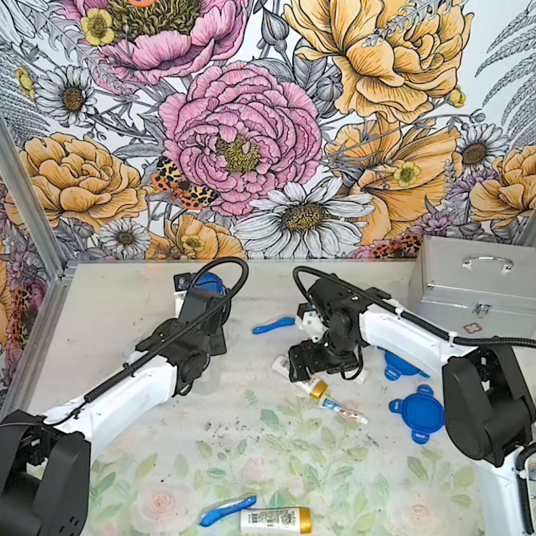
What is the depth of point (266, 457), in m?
0.916
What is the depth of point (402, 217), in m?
1.175
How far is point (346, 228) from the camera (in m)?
1.200
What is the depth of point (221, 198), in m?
1.129
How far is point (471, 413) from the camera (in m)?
0.557
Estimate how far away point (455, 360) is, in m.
0.577
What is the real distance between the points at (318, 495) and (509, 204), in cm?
80.6
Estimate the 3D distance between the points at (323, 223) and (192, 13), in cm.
53.3
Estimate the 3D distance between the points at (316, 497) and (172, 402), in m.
0.337
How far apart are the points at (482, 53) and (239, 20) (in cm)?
44.6
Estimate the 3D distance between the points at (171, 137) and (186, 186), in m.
0.122
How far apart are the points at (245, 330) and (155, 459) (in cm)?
34.1
